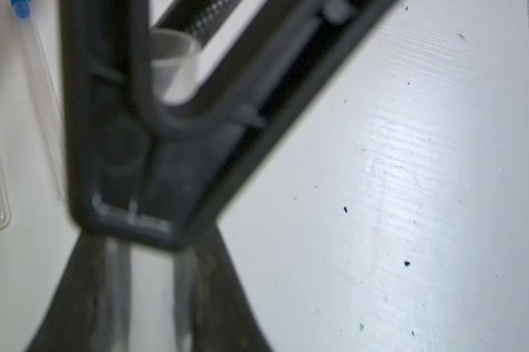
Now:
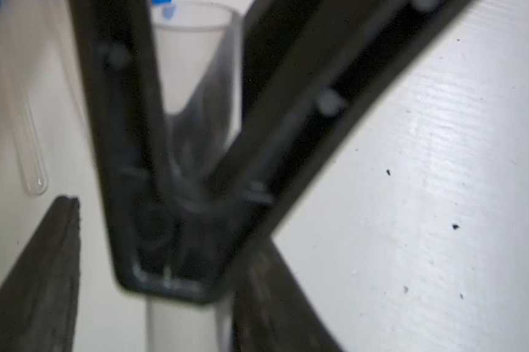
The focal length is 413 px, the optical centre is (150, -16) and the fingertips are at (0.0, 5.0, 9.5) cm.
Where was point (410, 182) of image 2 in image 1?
[365, 219]
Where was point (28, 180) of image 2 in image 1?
out of view
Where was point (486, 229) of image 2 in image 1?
[435, 266]
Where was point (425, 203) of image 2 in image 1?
[379, 240]
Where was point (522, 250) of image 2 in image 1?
[468, 287]
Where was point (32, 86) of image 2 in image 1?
out of view
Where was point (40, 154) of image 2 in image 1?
[4, 186]
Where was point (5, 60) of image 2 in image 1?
out of view
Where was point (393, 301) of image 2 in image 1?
[349, 339]
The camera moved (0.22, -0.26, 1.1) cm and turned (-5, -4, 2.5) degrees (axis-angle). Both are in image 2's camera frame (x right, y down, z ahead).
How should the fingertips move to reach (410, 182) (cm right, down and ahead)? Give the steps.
Match in image 1: (365, 219)
Lens distortion: small, but non-square pixels can throw off triangulation
Depth ≈ 24.7 cm
Right of the camera ≈ 15.6 cm
Down from the camera ≈ 11.1 cm
From the fingertips = (right, down, depth) − fingertips = (15.6, 11.1, 24.7) − (0.0, 5.0, 9.5) = (15.6, 6.1, 15.2) cm
Between the fingers? no
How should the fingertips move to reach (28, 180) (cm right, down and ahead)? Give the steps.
Match in image 1: out of view, so can't triangulate
Depth ≈ 27.8 cm
Right of the camera ≈ -8.2 cm
Down from the camera ≈ 12.4 cm
From the fingertips = (right, down, depth) − fingertips = (-8.2, 12.4, 27.8) − (0.0, 5.0, 9.5) = (-8.2, 7.4, 18.3) cm
Between the fingers? no
